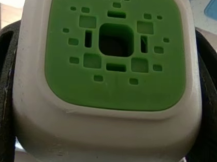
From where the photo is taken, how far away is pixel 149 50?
0.10 m

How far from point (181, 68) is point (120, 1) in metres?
0.03

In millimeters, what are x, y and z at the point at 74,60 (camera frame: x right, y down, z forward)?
(-9, -6, 92)

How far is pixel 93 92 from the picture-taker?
0.293 feet

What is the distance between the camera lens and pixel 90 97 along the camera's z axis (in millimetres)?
89

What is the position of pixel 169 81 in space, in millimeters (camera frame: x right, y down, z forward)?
(16, 0, 94)

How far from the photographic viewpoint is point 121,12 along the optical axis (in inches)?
3.90

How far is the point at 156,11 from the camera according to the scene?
101 millimetres

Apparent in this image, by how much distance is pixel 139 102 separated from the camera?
9.1 centimetres

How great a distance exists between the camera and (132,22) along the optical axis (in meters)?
0.10

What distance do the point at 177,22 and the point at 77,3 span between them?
0.097 feet

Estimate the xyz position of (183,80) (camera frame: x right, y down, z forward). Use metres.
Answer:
(0.020, 0.000, 0.095)

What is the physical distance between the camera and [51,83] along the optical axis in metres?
0.09

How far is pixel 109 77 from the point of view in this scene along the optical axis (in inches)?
3.60
